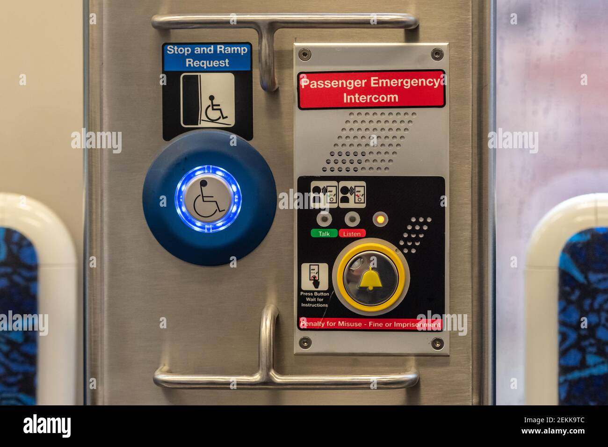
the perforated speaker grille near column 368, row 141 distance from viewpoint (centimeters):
47.4
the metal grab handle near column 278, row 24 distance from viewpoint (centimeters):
45.4
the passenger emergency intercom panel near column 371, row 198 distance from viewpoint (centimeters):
47.2
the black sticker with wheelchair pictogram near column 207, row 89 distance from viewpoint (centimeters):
47.2
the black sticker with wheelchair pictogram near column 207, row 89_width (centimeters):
6.0
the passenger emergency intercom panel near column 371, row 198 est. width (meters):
0.101
